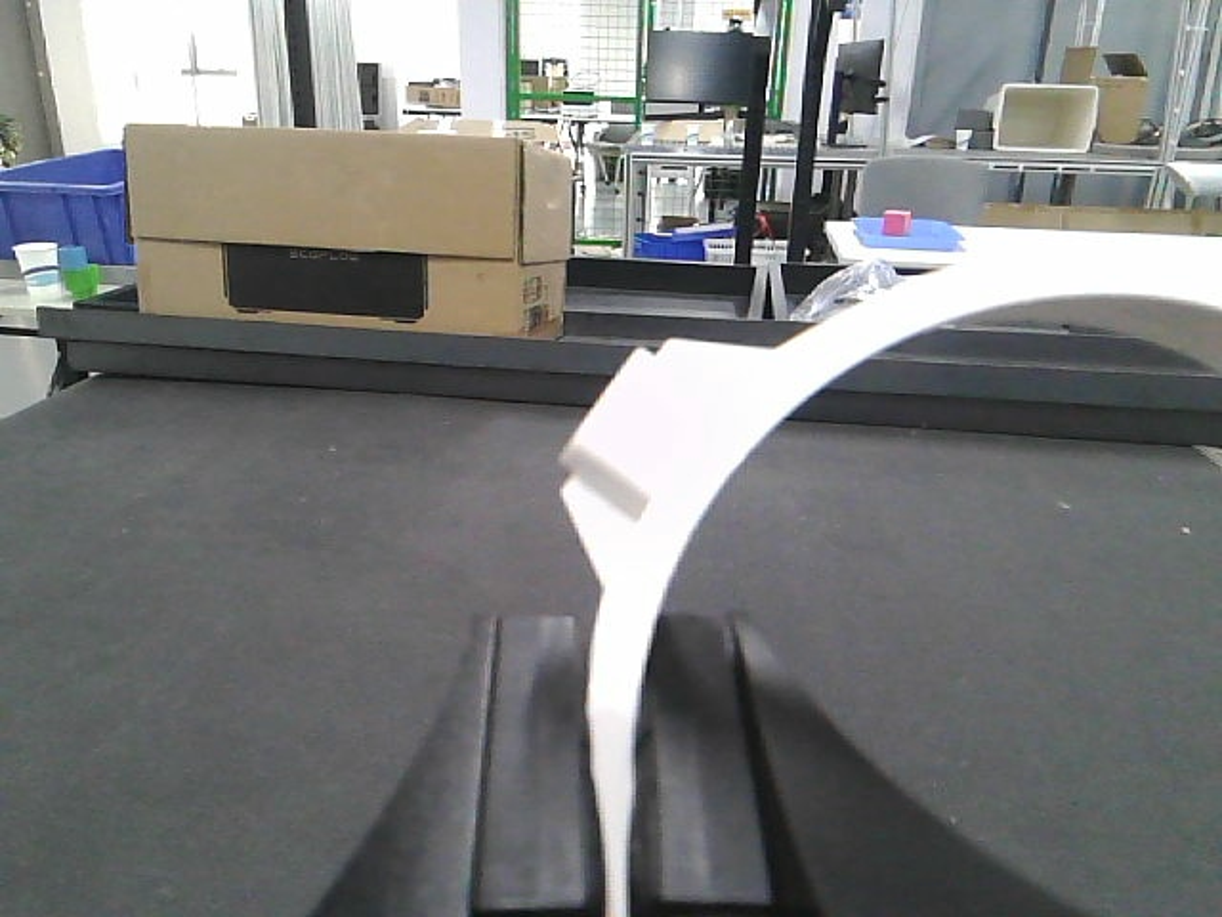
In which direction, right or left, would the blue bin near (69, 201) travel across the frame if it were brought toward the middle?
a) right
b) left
a
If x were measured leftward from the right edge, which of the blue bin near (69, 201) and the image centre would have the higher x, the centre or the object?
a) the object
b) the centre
a
